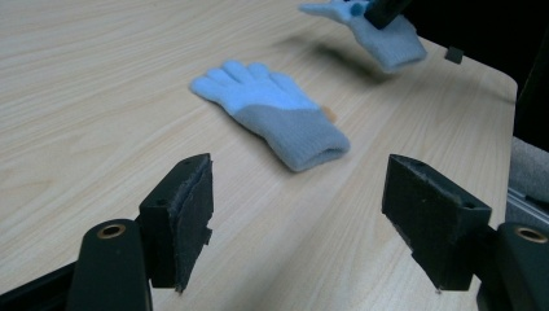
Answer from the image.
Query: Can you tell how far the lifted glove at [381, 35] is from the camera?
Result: 25.5 centimeters
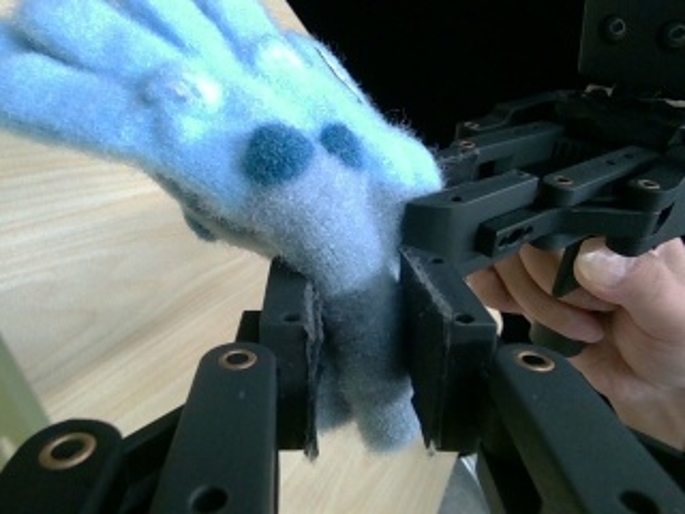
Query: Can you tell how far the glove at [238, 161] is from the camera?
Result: 7.8 centimeters
